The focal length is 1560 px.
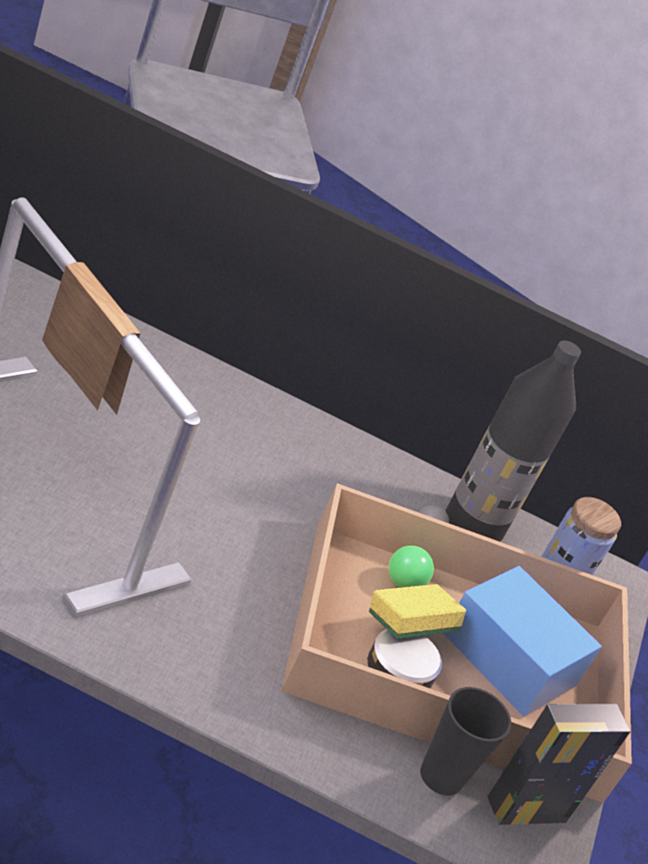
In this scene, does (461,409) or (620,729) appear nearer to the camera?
(620,729)

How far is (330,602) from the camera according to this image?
191.9cm

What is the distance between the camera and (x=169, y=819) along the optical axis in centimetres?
272.1

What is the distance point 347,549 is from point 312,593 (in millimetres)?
189

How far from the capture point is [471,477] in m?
2.067

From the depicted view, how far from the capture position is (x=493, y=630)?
1881 mm

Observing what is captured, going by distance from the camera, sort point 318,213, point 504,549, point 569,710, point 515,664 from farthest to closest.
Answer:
1. point 318,213
2. point 504,549
3. point 515,664
4. point 569,710

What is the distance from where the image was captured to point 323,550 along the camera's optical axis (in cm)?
187.7

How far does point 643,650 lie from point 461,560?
5.229ft

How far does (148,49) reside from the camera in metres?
3.765

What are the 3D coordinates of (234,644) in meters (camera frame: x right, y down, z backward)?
(-0.104, 0.247, -1.818)

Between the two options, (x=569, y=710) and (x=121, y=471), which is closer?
(x=569, y=710)

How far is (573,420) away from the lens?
7.689ft

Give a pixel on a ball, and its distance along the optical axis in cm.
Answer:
(411, 567), 194.5 cm

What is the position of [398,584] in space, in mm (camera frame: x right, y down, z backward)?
(94, 191, -1960)

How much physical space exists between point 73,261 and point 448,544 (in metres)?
0.602

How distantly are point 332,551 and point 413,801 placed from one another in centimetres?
37.7

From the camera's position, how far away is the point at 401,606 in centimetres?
185.9
